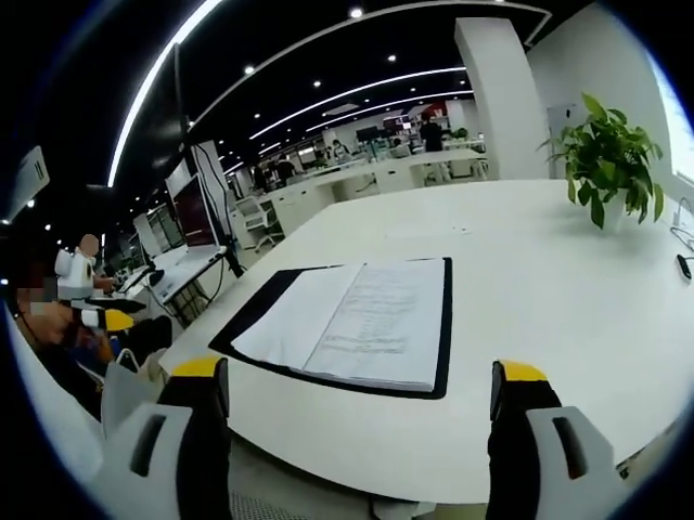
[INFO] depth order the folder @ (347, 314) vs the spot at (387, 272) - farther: The spot at (387, 272)
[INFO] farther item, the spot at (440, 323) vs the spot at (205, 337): The spot at (205, 337)
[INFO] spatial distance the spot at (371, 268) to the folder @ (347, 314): 147 millimetres
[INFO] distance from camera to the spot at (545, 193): 641 millimetres
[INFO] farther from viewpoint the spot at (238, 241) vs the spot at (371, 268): The spot at (238, 241)
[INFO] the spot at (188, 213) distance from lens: 633 millimetres
